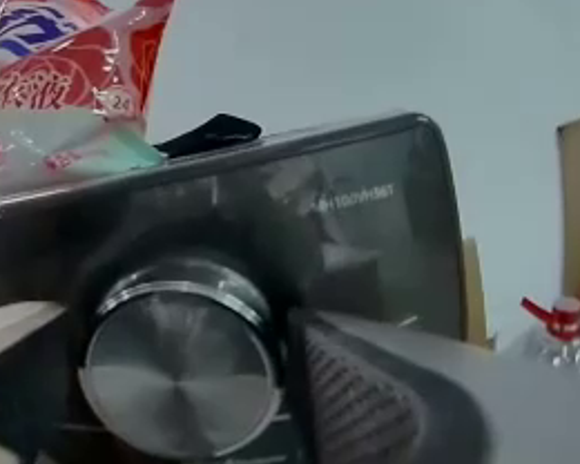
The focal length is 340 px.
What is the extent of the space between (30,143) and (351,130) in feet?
0.622

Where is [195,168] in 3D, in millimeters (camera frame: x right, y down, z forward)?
(-28, -18, 96)

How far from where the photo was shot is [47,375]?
72mm

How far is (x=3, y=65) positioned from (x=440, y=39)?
98.5 centimetres

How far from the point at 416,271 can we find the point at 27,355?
0.115 m

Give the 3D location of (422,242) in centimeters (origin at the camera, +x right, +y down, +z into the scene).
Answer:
(4.4, 0.4, 11.7)

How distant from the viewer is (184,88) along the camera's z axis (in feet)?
2.555

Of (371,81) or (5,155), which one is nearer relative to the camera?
(5,155)

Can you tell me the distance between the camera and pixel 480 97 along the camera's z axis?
34.23 inches

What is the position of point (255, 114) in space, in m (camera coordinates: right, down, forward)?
(-0.080, -0.295, 0.821)

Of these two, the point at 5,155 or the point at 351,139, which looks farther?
the point at 5,155

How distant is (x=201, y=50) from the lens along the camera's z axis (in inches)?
29.81

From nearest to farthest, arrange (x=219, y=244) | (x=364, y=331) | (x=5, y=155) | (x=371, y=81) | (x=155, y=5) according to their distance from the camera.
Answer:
(x=364, y=331) → (x=219, y=244) → (x=5, y=155) → (x=155, y=5) → (x=371, y=81)

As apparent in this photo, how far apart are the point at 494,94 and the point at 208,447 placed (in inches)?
41.97

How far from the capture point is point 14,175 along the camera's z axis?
16.9 centimetres

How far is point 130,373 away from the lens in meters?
0.089

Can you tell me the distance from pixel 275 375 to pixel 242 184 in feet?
0.182

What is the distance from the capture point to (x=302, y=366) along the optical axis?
94 millimetres

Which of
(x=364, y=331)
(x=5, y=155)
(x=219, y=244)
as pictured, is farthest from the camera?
(x=5, y=155)

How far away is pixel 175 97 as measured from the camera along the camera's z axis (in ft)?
2.569

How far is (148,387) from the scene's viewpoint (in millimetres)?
90

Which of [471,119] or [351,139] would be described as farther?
[471,119]

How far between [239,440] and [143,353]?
0.134 ft
